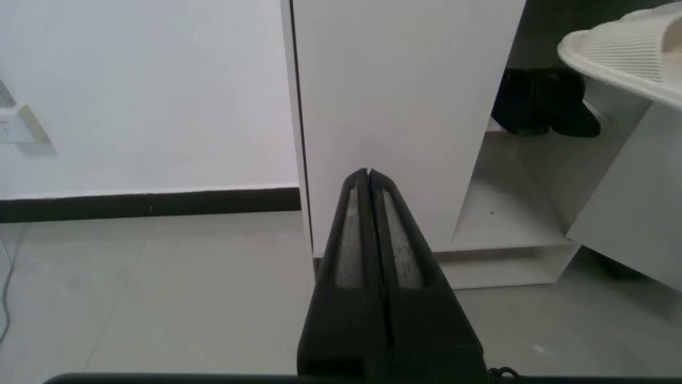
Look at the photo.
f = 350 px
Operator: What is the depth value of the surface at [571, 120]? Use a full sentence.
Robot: Measured from the camera, the surface at [571, 120] is 0.482 metres away.
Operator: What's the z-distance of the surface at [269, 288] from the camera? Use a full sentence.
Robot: The camera's distance to the surface at [269, 288] comes out to 0.678 metres.
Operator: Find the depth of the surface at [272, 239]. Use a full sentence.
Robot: The surface at [272, 239] has a depth from the camera of 0.765 metres.
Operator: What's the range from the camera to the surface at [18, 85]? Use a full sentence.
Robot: The camera is separated from the surface at [18, 85] by 0.609 metres.
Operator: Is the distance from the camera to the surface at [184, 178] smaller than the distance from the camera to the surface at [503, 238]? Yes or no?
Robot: No.
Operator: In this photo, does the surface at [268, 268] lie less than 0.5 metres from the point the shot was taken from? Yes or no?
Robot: No.
